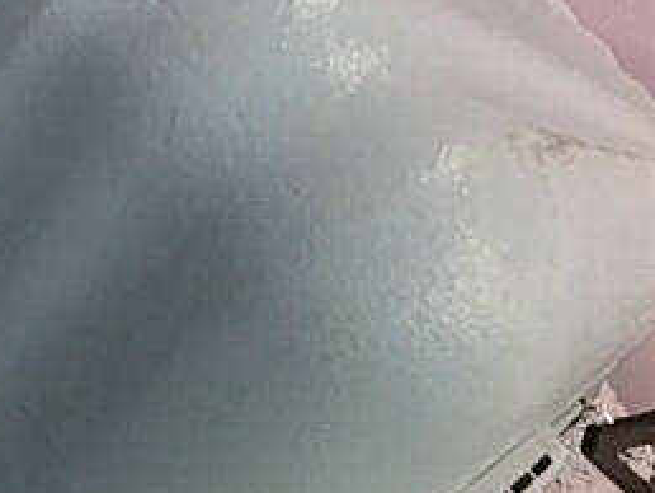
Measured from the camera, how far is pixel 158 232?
103mm

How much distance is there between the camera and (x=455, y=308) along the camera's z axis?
9.8 cm

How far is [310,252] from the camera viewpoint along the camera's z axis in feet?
0.315

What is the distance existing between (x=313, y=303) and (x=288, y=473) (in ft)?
0.073

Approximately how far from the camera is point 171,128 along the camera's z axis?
102 millimetres

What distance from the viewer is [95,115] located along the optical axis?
10.6 cm

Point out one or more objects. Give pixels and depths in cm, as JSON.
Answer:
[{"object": "luggage", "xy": [194, 240], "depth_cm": 10.1}]

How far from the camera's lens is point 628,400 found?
863mm

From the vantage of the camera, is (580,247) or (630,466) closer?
(580,247)

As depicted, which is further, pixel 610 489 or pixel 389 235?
pixel 610 489

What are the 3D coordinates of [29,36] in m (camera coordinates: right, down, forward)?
(-0.040, -0.029, 0.112)

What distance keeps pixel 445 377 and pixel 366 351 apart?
10mm

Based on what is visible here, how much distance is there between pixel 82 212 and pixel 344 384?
4.1cm

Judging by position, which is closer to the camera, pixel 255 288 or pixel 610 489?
pixel 255 288

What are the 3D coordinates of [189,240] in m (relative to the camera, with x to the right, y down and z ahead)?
(-0.016, -0.001, 0.101)

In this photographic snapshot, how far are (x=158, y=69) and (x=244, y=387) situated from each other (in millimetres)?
40

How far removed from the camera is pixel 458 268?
0.098 meters

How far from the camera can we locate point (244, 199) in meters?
0.098
